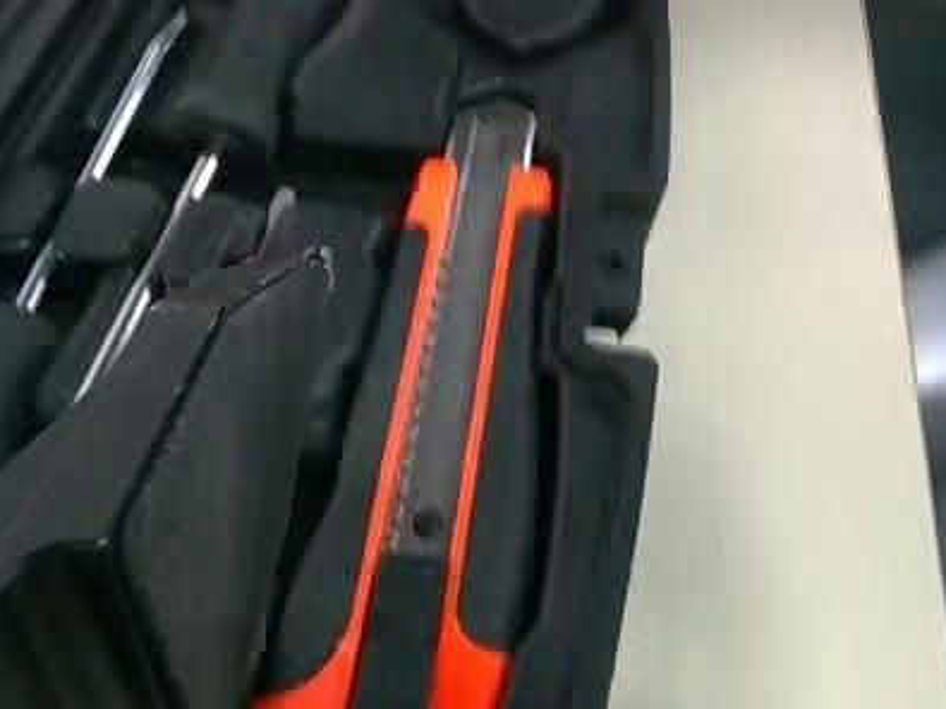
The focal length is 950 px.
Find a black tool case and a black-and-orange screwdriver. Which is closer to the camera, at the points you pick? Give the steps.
Black tool case: at (70, 655), depth ≈ 5.9 cm
Black-and-orange screwdriver: at (410, 602), depth ≈ 14.7 cm
Compare the depths: 5.9 < 14.7
Closer to the camera: black tool case
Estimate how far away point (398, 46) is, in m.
0.217
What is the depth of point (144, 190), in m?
0.191
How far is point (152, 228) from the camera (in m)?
0.188
